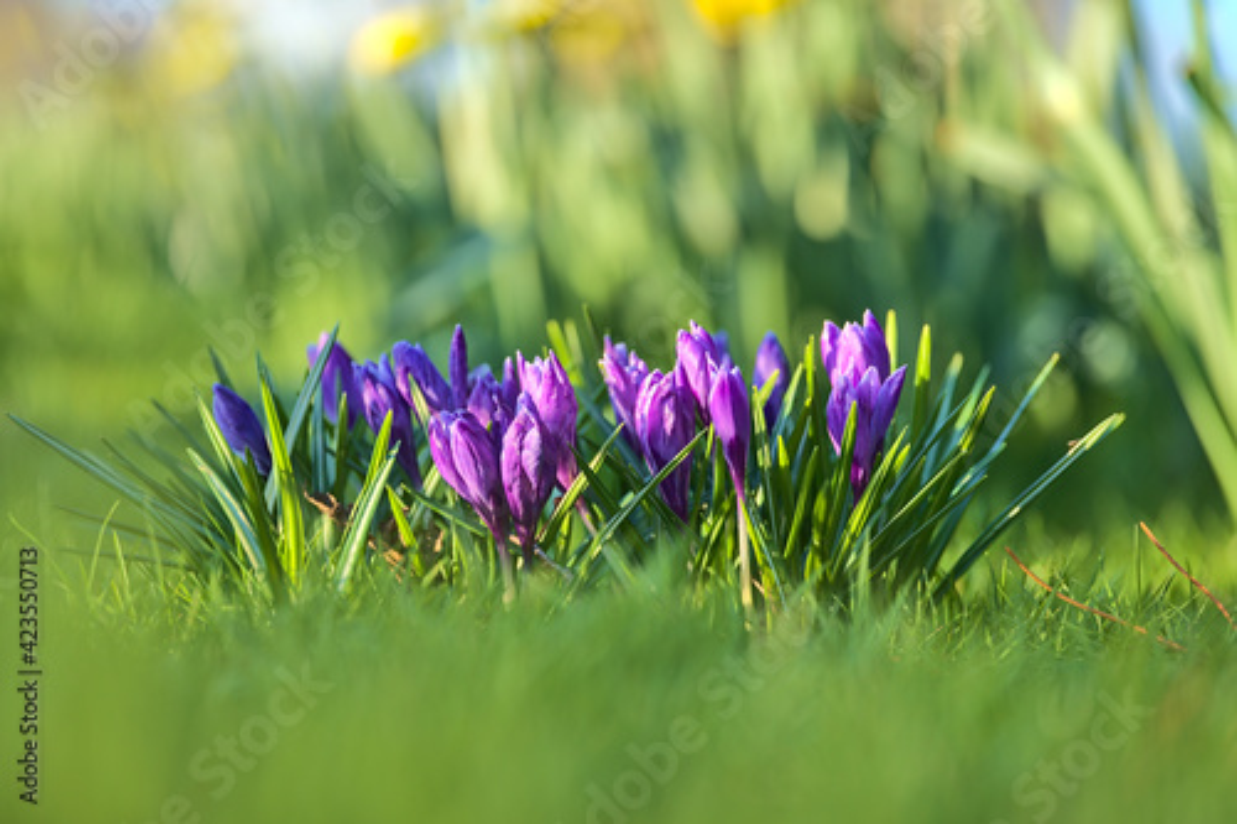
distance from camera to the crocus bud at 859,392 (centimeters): 52.8
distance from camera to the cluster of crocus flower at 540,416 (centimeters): 52.1
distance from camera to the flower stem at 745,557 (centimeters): 51.8
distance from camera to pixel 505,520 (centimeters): 52.7
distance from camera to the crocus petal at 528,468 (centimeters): 51.3
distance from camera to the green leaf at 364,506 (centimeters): 52.3
